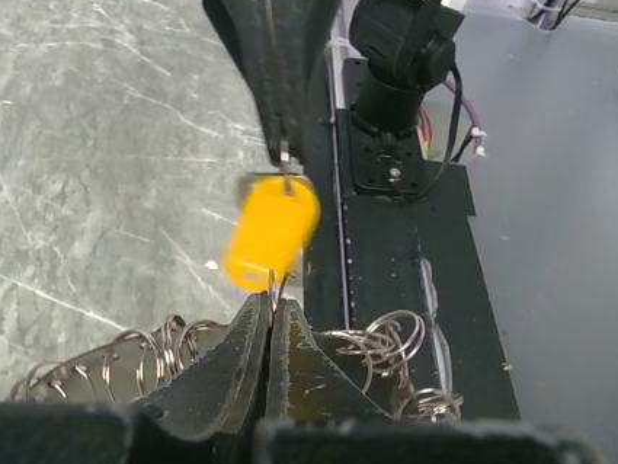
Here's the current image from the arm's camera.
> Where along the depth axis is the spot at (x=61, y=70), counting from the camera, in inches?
22.2 inches from the camera.
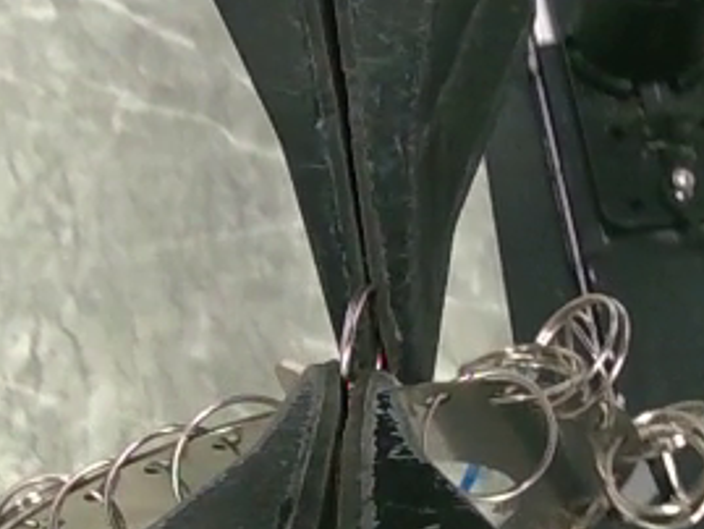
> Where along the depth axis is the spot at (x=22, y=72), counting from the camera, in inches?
20.9 inches from the camera.
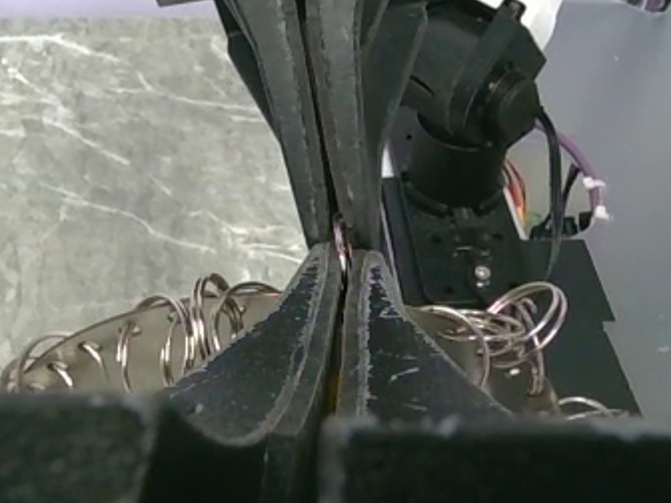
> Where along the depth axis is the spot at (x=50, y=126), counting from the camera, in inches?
22.3 inches from the camera.
